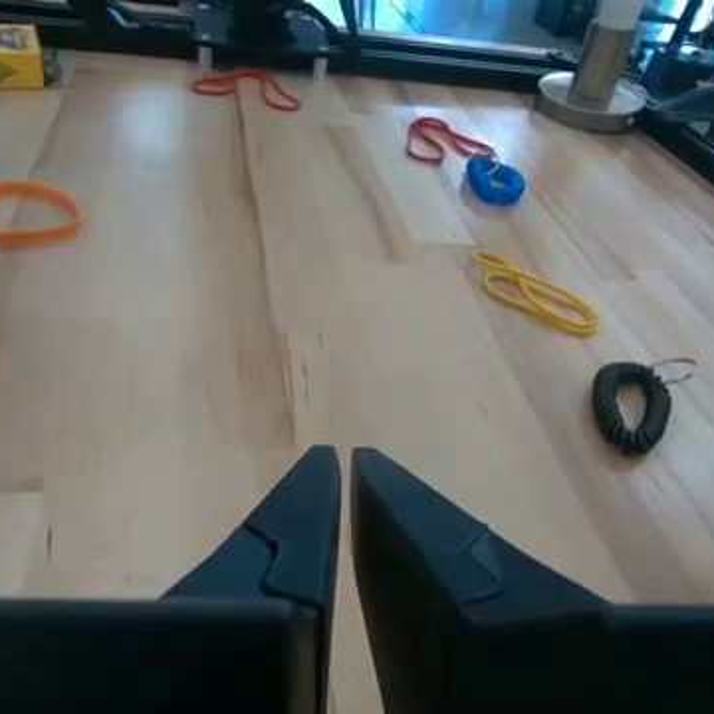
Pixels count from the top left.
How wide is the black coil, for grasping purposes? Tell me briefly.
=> 1.4 inches wide.
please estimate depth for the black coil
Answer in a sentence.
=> I'd estimate 12.0 inches.
